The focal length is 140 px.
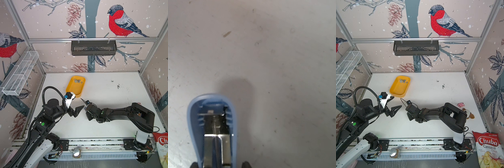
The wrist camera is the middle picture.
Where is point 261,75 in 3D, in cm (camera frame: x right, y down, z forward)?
(0.6, -0.6, 11.8)

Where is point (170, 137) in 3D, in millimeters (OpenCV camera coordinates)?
(-66, 41, 96)

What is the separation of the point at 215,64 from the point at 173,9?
0.234ft

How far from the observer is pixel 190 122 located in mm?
71

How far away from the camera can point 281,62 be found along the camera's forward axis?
0.123 metres

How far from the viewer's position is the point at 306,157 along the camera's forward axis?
0.107 metres

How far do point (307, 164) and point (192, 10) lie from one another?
6.12 inches

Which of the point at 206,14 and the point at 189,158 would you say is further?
the point at 206,14

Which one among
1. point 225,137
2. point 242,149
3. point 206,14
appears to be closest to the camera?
point 225,137

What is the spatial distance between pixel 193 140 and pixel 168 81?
0.061 metres

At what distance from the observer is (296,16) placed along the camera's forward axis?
135 mm

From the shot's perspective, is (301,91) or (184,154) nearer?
(184,154)

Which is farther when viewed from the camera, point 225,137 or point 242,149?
point 242,149

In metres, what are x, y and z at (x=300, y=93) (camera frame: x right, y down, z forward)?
(0.036, 0.008, 0.118)

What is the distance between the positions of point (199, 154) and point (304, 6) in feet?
0.470

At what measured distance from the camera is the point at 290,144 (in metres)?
0.108

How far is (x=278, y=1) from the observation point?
0.450 feet

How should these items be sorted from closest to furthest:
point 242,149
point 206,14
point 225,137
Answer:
point 225,137, point 242,149, point 206,14

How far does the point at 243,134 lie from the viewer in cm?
10.5

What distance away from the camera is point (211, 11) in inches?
5.02

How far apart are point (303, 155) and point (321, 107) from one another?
0.036 m

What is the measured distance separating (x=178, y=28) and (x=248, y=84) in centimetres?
8.4

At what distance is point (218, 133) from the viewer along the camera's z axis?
0.082 metres
